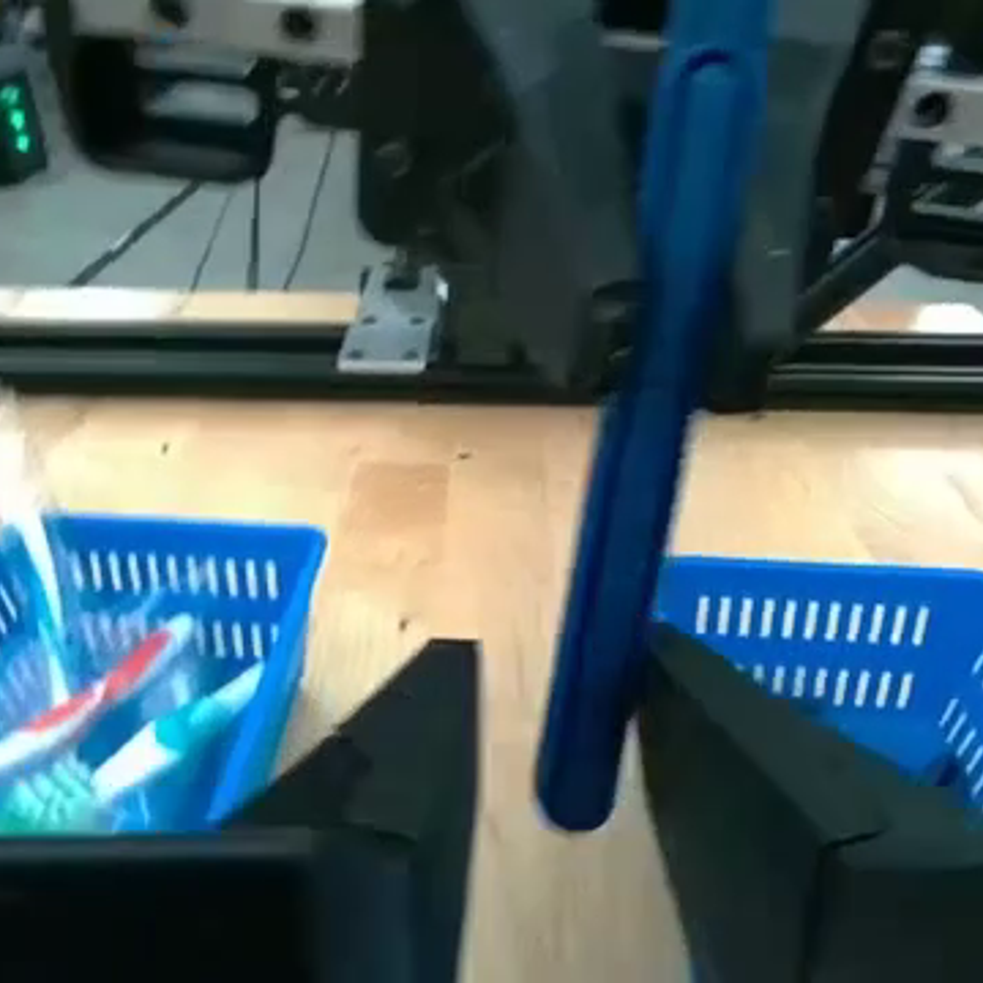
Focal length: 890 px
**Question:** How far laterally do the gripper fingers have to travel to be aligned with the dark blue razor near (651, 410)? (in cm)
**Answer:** 0.8 cm to the right

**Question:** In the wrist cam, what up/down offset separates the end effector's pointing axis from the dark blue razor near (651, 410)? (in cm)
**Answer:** 3.4 cm up

